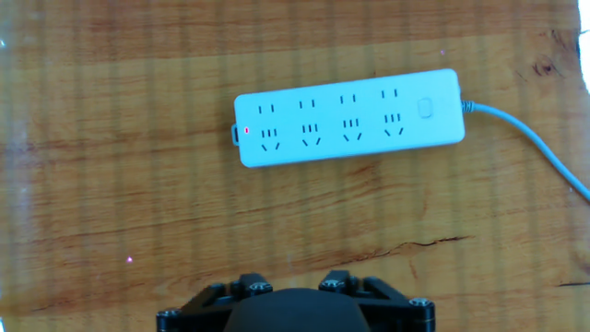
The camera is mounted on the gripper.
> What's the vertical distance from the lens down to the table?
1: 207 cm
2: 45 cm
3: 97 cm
2
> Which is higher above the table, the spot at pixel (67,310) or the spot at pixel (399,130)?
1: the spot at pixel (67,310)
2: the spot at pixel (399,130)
2
